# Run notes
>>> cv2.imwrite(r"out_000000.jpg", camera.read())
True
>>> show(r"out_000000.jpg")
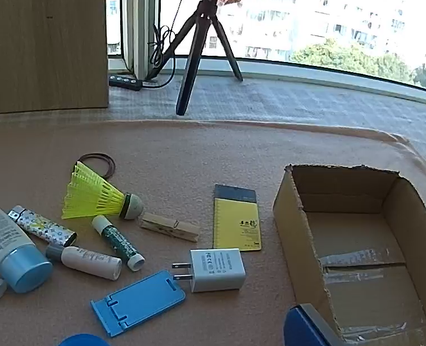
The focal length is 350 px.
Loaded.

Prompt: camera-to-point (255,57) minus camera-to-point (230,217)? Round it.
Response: around 34cm

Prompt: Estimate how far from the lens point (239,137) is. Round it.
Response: around 51cm

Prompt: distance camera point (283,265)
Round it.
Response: around 34cm

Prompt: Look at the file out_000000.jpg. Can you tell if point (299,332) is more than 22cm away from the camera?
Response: nope

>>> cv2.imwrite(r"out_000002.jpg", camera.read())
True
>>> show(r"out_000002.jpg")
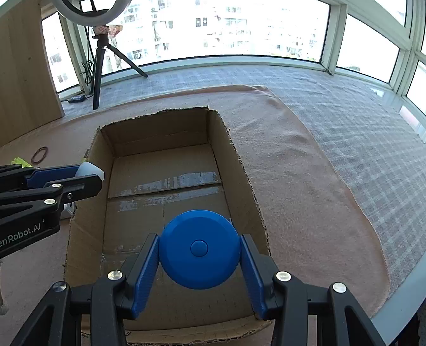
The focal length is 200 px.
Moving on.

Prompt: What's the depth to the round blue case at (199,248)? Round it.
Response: around 11cm

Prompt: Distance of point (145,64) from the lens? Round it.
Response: around 54cm

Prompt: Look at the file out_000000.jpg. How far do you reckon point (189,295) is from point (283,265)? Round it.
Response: around 10cm

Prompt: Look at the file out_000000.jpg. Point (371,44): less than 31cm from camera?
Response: nope

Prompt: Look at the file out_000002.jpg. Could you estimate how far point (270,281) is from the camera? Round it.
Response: around 7cm

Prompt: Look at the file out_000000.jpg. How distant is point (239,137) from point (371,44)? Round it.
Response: around 49cm

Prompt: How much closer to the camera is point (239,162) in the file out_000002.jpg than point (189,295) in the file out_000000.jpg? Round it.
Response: 10cm

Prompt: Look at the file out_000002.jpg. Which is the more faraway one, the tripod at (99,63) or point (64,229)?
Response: the tripod at (99,63)

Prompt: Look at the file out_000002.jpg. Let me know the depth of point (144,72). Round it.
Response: around 52cm

